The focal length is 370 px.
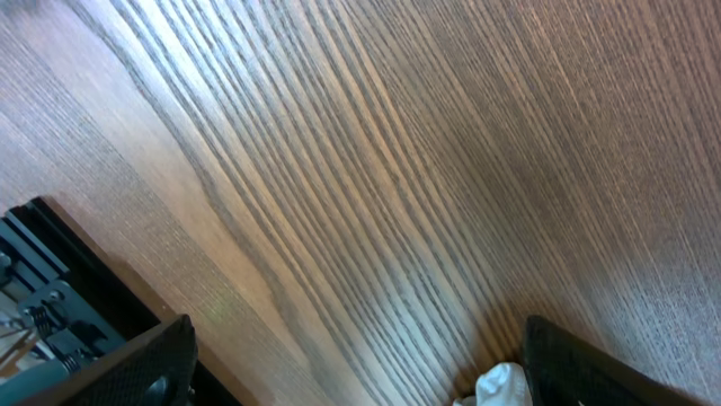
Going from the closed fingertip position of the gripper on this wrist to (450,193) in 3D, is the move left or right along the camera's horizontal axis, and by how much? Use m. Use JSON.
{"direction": "right", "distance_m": 0.044}

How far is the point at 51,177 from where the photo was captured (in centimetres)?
22.8

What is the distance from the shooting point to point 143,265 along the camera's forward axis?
0.813 ft

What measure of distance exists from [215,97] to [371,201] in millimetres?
93

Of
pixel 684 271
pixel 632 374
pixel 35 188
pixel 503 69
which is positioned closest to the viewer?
pixel 632 374

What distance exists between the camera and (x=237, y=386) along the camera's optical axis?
28.9 centimetres

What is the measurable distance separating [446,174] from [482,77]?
45 millimetres

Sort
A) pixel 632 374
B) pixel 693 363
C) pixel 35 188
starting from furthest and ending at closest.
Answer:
pixel 35 188
pixel 693 363
pixel 632 374

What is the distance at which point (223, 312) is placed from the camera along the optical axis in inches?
9.92

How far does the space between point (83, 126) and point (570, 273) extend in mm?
275

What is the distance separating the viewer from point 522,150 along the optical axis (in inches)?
6.32

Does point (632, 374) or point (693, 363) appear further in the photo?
point (693, 363)

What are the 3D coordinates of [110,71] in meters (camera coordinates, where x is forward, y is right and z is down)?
(0.185, -0.128, -0.068)

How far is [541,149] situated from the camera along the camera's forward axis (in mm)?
159

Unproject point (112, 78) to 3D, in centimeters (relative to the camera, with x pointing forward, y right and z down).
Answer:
(18.7, -12.9, -6.5)

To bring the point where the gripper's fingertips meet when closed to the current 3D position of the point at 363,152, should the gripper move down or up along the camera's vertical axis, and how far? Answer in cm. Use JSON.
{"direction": "up", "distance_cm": 5.8}

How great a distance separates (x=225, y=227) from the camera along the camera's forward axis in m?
0.216

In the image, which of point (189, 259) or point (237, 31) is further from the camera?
point (189, 259)

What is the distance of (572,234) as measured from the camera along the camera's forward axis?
173 millimetres

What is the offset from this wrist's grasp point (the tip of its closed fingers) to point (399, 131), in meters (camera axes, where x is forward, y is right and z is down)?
(0.073, 0.018, -0.067)

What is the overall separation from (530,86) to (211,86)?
14.5 centimetres

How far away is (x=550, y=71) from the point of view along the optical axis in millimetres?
144

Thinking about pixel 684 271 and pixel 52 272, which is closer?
pixel 684 271

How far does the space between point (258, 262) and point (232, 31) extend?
12.8cm

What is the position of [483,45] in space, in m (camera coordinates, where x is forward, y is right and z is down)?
(0.145, 0.049, -0.063)

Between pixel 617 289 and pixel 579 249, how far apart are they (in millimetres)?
31

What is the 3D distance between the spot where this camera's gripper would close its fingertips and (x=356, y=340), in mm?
151
